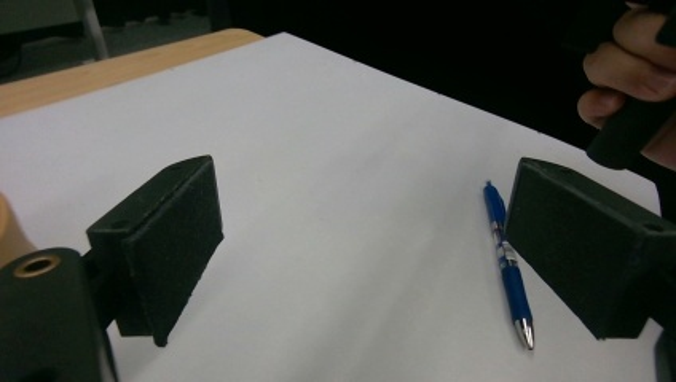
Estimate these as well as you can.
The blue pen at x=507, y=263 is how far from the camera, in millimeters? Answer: It's roughly 234mm from the lens.
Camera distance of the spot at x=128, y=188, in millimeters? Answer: It's 246mm away.
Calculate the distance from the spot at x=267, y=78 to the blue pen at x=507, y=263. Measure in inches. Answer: Approximately 12.4in.
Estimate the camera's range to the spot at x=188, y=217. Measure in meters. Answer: 0.079m.
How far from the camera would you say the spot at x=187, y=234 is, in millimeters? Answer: It's roughly 78mm from the lens.
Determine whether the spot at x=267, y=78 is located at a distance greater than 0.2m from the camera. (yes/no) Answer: Yes.
